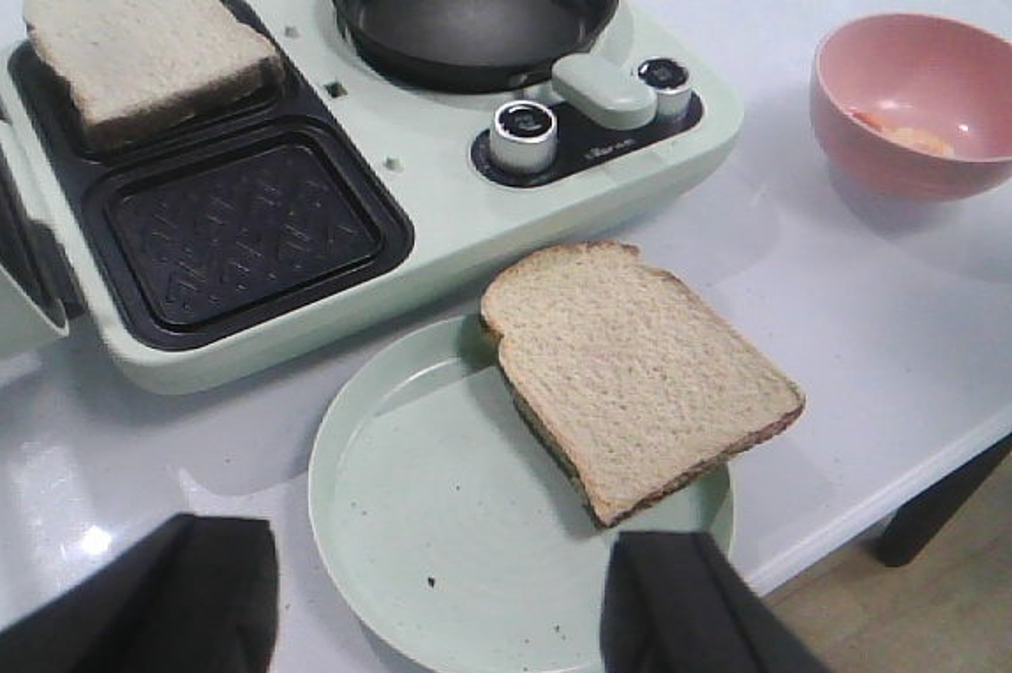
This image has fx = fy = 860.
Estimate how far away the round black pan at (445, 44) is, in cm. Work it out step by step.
True span ≈ 12.8 cm
Edge pixels: (355, 46), (589, 46)
Span in the image = 589 - 355 = 234 px
Depth = focal length · true span / span in the image = 860 · 12.8 / 234 = 47.0 cm
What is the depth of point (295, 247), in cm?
40.7
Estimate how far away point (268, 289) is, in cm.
39.0
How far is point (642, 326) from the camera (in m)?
0.411
